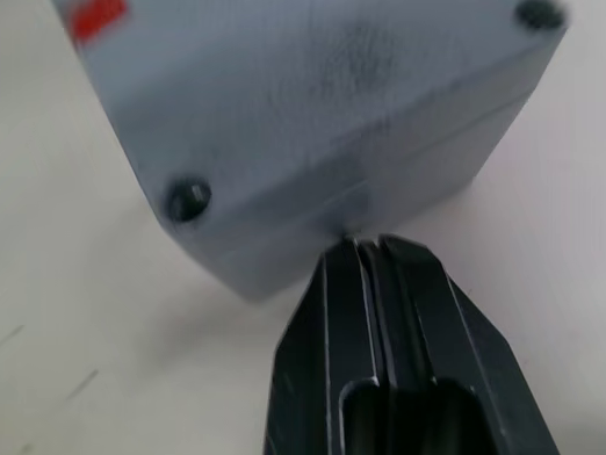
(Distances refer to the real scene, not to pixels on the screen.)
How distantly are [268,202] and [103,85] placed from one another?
0.034 meters

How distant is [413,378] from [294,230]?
3.2cm

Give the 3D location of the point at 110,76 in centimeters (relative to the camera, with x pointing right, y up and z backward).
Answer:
(-3.1, 2.5, -7.5)

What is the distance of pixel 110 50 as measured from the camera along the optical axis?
0.250 feet

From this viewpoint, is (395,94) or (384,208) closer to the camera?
(395,94)

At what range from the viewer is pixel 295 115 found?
68mm

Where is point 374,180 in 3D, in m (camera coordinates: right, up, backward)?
(0.013, 0.008, -0.080)

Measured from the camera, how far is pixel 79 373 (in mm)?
113

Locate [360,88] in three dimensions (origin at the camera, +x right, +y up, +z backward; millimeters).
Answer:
(9, 21, -68)

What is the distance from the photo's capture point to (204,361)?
0.110 metres

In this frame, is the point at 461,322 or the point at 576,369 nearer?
the point at 461,322

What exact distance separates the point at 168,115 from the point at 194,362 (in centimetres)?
6.4

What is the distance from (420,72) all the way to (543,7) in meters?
0.024

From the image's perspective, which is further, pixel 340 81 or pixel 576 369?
pixel 576 369

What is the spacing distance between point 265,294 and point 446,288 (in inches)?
1.91

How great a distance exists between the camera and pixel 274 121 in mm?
68

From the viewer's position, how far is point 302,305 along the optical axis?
0.076 meters

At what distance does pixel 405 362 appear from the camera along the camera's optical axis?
0.205ft

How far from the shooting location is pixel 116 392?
11.1 cm

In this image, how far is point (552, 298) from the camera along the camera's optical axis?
0.347 feet
